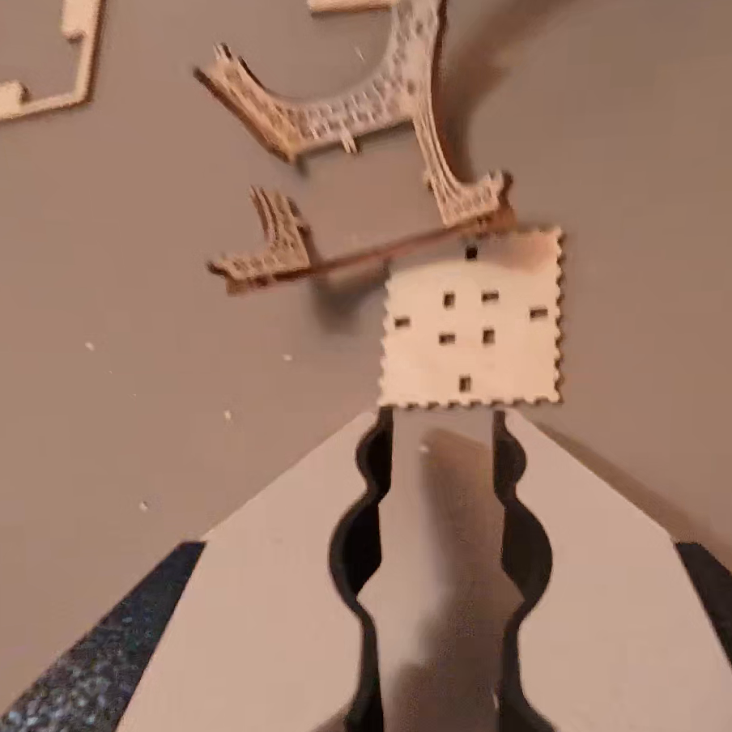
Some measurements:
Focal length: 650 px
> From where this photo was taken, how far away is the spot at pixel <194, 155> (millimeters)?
232
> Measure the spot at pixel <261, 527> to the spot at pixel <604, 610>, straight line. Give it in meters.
0.051
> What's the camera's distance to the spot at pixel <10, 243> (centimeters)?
24.9
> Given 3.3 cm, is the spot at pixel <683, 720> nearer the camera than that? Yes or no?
No
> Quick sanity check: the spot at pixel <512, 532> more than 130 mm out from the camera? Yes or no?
No
